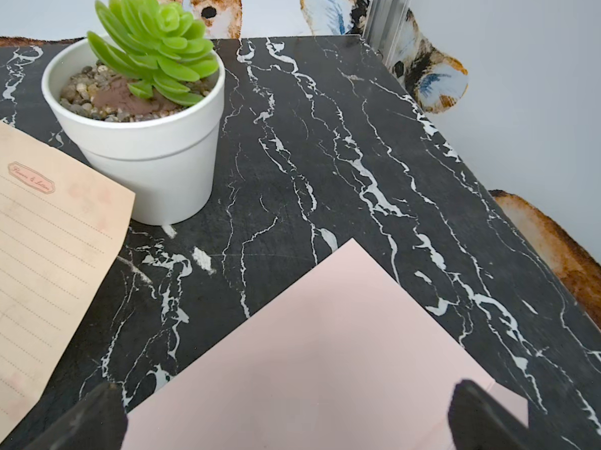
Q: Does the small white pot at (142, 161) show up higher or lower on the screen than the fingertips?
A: higher
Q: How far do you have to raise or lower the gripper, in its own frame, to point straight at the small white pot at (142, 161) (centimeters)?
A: up: 3.0
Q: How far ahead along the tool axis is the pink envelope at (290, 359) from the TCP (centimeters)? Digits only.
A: 6.5
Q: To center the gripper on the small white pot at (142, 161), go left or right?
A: left
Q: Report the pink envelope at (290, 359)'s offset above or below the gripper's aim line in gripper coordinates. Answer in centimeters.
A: down: 6.3
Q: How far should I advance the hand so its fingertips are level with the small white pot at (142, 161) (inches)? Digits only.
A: 3.9
